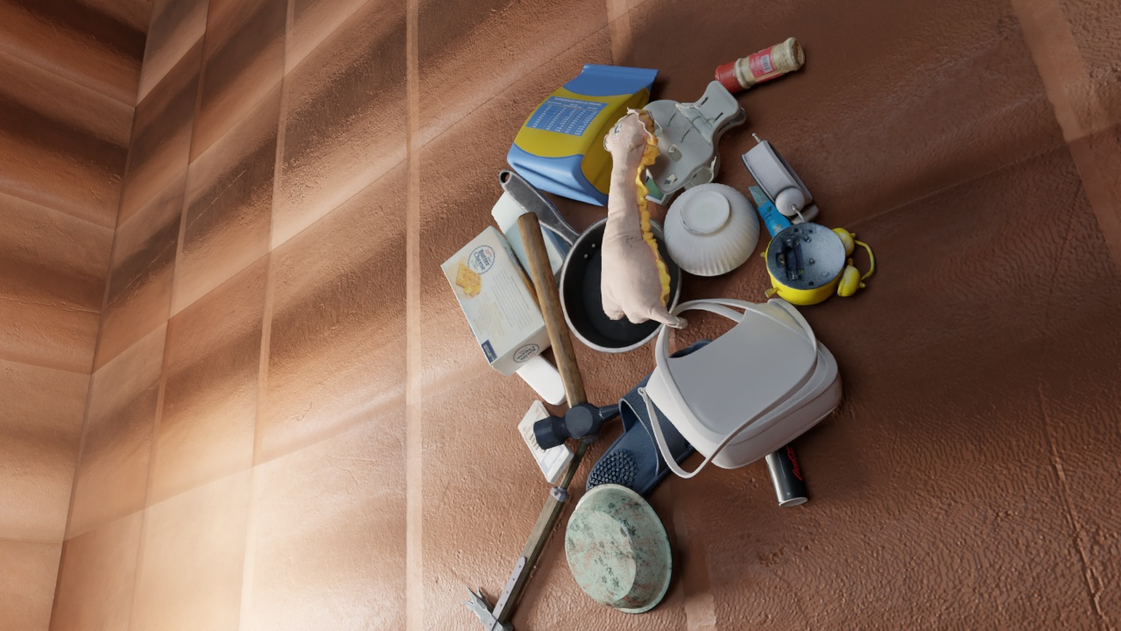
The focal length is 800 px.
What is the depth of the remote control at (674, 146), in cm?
108.6
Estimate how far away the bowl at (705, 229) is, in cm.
97.4
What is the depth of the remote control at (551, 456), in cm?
110.1
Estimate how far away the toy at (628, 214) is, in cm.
97.8
